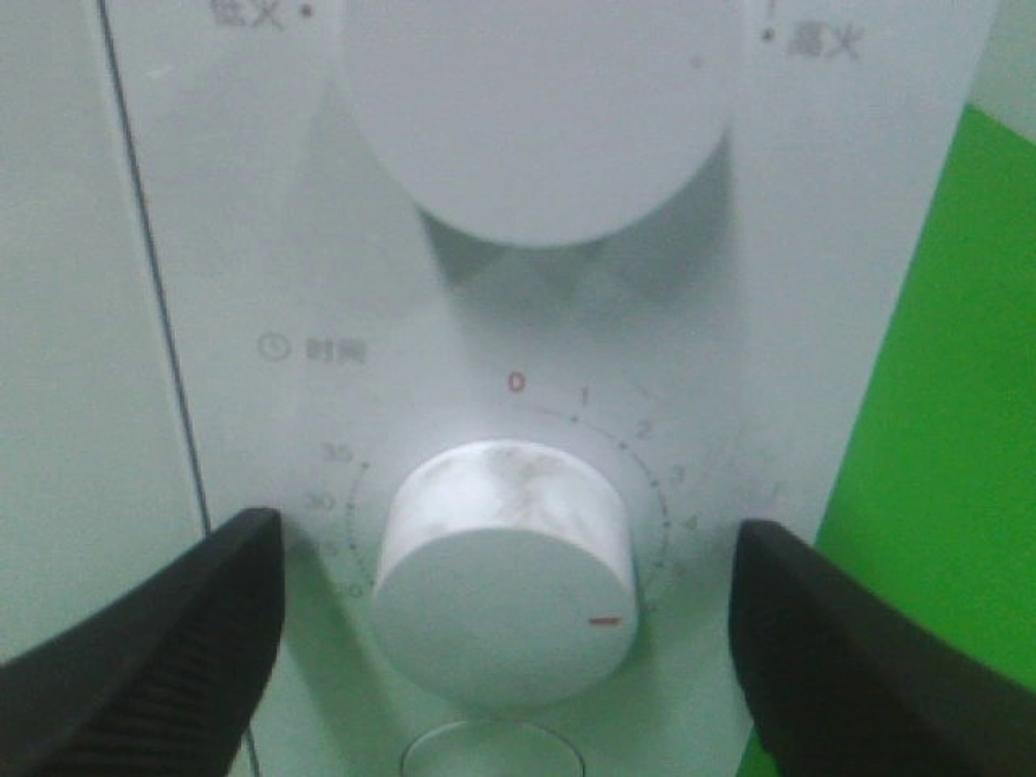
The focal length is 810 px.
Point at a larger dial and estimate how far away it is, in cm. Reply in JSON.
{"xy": [534, 114], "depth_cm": 7.7}
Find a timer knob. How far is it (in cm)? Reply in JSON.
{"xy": [505, 567], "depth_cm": 10.7}
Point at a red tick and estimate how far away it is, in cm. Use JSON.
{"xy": [607, 620], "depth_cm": 11.2}
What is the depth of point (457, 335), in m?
0.11
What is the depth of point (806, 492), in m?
0.12
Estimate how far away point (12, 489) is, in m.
0.12
